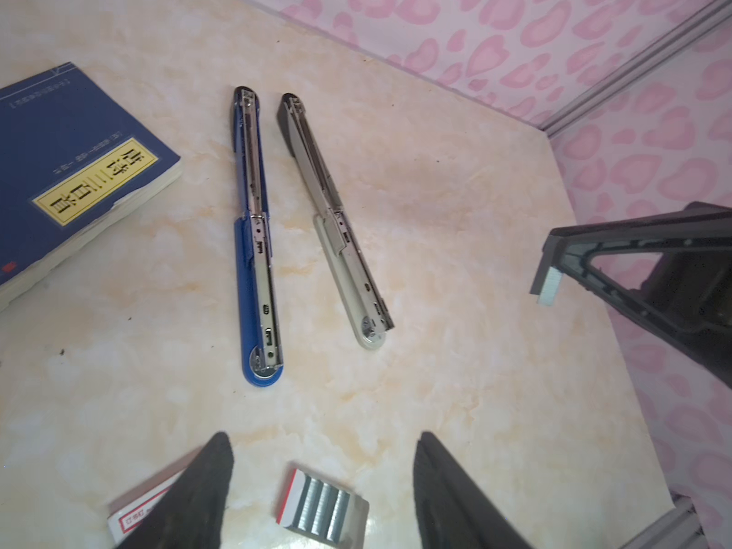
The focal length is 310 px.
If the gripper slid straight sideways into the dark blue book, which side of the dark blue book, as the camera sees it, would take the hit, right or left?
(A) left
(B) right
(B)
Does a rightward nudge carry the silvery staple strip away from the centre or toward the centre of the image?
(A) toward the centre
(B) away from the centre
(B)
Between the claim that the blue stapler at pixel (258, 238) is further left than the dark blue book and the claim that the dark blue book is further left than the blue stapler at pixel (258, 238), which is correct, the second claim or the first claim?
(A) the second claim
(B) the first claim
(A)
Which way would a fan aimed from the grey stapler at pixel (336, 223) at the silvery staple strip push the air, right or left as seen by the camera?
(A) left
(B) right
(B)
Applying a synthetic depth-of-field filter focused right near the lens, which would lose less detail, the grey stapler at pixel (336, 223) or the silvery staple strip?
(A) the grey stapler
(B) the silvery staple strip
(B)
